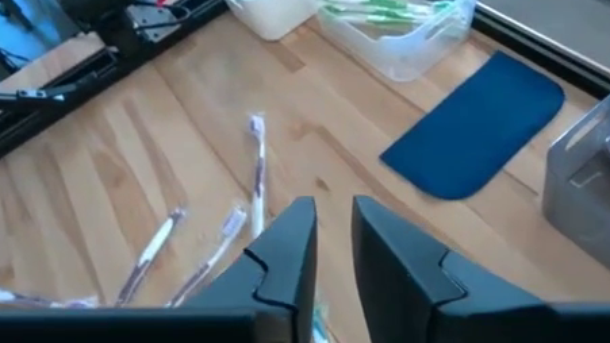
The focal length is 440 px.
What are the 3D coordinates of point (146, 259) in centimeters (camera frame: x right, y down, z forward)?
(-17.1, 9.5, 47.9)

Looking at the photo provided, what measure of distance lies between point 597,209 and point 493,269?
0.100m

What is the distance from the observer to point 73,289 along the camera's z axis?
0.488 m

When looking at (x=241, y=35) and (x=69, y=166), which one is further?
(x=241, y=35)

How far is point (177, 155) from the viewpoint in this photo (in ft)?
1.816

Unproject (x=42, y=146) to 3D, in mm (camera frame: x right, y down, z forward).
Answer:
(-380, -36, 630)

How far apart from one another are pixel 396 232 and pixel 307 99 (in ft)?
1.568

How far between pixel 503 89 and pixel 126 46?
1.715ft

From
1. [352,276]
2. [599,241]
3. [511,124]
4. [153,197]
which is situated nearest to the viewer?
[599,241]

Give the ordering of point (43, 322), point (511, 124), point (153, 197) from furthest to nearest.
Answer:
point (153, 197) → point (511, 124) → point (43, 322)

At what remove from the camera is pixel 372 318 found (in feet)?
0.304

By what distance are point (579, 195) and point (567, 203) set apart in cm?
2.2

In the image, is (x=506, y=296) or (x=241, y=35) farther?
(x=241, y=35)

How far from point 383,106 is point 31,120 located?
1.686ft

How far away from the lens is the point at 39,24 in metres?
2.357

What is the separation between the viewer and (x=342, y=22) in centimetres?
53.7

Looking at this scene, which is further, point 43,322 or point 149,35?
point 149,35

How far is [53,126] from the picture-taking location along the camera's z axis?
64.8cm

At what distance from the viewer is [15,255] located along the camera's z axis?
0.534 m

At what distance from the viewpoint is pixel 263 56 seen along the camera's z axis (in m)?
0.614

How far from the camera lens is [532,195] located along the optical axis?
0.419m

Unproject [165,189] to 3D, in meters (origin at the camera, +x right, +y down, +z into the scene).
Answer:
(-0.168, 0.021, 0.531)

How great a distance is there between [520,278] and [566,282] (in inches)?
1.39
